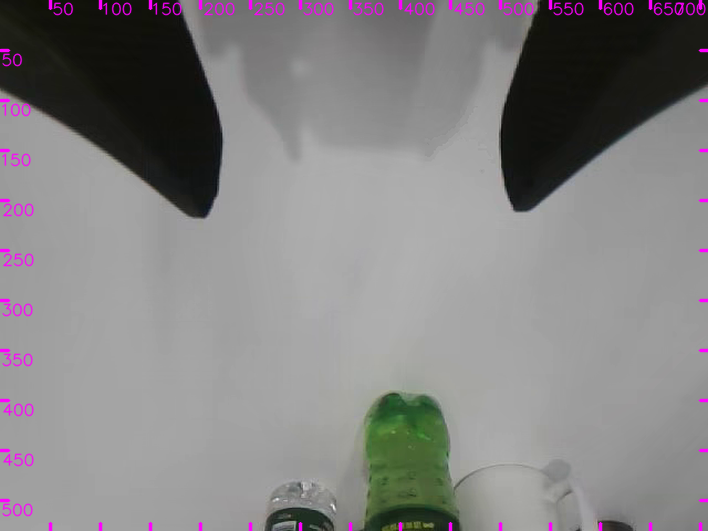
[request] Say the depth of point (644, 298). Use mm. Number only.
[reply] 291
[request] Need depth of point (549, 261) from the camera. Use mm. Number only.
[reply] 277
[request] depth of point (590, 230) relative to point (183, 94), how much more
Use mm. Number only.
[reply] 165
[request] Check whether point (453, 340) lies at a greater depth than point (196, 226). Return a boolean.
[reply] True
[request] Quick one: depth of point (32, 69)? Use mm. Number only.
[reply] 67
